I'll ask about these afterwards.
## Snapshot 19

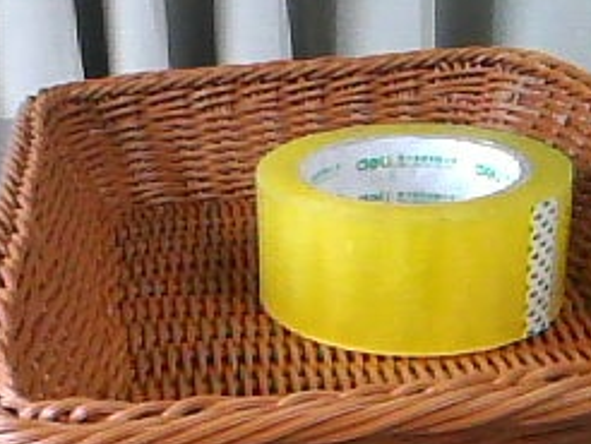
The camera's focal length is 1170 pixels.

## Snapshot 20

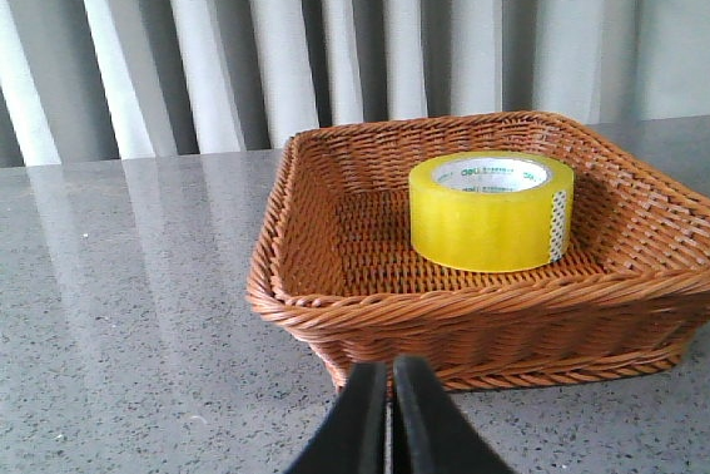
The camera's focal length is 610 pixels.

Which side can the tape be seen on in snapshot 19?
right

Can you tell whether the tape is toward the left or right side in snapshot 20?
right

